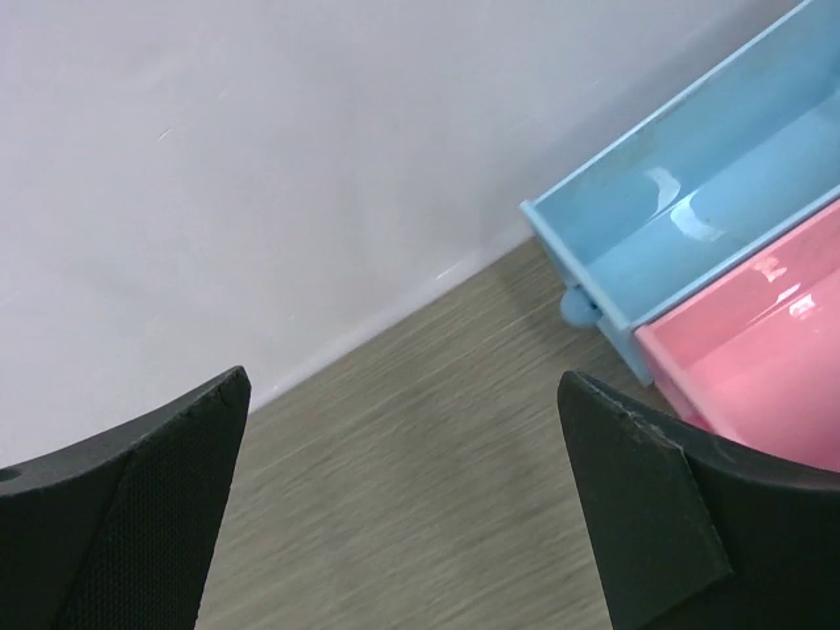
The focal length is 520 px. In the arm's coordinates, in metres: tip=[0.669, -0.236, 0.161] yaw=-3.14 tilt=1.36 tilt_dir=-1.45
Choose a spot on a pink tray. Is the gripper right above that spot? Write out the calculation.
Pink tray: pixel (744, 357)
Where the gripper would land: (537, 457)
Gap right in the picture ≈ 0.099 m
Gap up in the picture ≈ 0.035 m
Picture right, in the arm's axes = (cos(yaw), sin(yaw)) = (cos(-3.14), sin(-3.14)) = (-1.000, -0.002)
Picture up, in the arm's axes = (-sin(yaw), cos(yaw)) = (0.002, -1.000)
Move = gap right × picture right + gap up × picture up = 0.099 × (-1.000, -0.002) + 0.035 × (0.002, -1.000) = (-0.099, -0.035) m
Target = tip + move = (0.669, -0.236) + (-0.099, -0.035) = (0.570, -0.271) m
Distance to move = √((-0.099)² + (-0.035)²) = 0.105 m
Lined up (within 0.02 m)? 0.105 ≥ 0.02, so no
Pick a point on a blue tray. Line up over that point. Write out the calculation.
Blue tray: pixel (736, 160)
Where the gripper would land: (537, 457)
Gap right in the picture ≈ 0.119 m
Gap up in the picture ≈ 0.136 m
Picture right, in the arm's axes = (cos(yaw), sin(yaw)) = (cos(-3.14), sin(-3.14)) = (-1.000, -0.002)
Picture up, in the arm's axes = (-sin(yaw), cos(yaw)) = (0.002, -1.000)
Move = gap right × picture right + gap up × picture up = 0.119 × (-1.000, -0.002) + 0.136 × (0.002, -1.000) = (-0.119, -0.136) m
Target = tip + move = (0.669, -0.236) + (-0.119, -0.136) = (0.550, -0.372) m
Distance to move = √((-0.119)² + (-0.136)²) = 0.181 m
Already lined up (within 0.02 m)? 0.181 ≥ 0.02, so no
